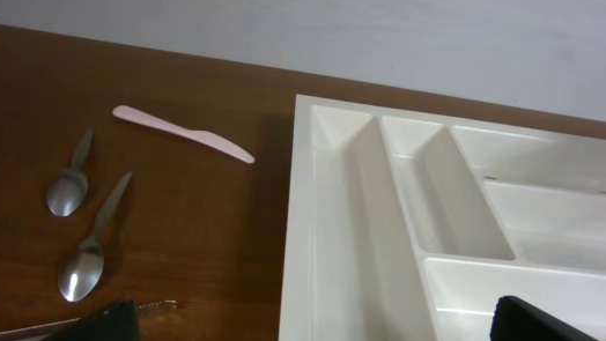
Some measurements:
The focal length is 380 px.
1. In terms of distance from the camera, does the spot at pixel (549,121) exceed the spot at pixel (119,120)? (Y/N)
Y.
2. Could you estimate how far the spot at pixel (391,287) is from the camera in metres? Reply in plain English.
In camera coordinates, the spot at pixel (391,287) has a depth of 0.27 metres.
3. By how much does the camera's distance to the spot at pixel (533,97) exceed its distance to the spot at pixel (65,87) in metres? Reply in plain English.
In this image, the spot at pixel (533,97) is behind the spot at pixel (65,87) by roughly 0.15 metres.
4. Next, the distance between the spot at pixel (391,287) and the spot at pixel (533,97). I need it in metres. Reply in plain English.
Between the spot at pixel (391,287) and the spot at pixel (533,97), the distance is 0.51 metres.
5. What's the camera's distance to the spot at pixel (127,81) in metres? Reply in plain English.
The estimated depth of the spot at pixel (127,81) from the camera is 0.50 metres.
